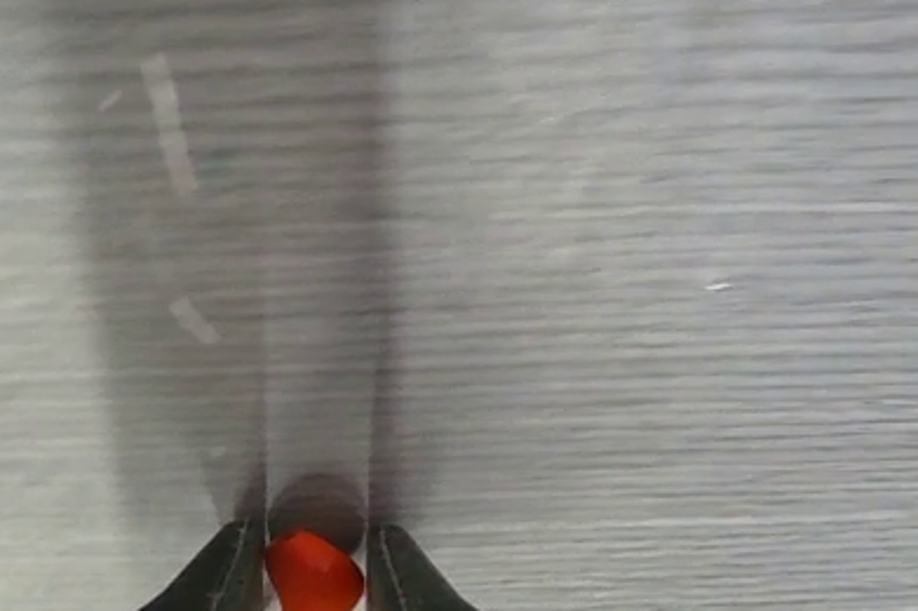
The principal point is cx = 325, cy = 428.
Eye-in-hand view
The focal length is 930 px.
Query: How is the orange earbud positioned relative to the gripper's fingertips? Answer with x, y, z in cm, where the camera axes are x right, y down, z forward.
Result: 0.1, 0.6, -0.4
